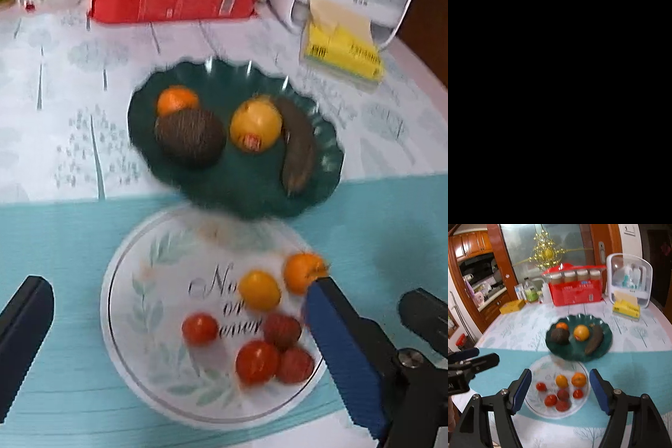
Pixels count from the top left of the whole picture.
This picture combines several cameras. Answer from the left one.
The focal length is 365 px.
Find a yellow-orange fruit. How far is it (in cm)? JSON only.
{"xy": [255, 125], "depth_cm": 35.7}
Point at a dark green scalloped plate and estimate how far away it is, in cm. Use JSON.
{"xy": [324, 172], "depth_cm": 37.0}
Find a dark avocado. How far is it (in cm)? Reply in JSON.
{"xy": [189, 137], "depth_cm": 32.6}
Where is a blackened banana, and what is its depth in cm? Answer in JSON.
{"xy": [297, 146], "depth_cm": 36.7}
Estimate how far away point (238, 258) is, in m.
0.316
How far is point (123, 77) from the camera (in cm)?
44.9
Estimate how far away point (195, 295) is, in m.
0.290
